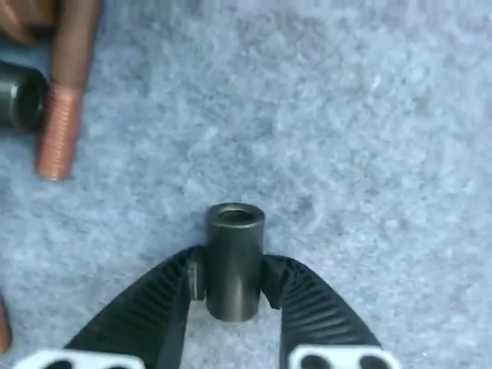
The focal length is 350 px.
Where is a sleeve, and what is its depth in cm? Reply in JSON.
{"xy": [20, 93], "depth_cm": 9.8}
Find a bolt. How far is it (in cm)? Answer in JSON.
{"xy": [65, 99], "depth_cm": 10.6}
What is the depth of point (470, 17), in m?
0.107
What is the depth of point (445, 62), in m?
0.110
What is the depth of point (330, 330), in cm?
8.2
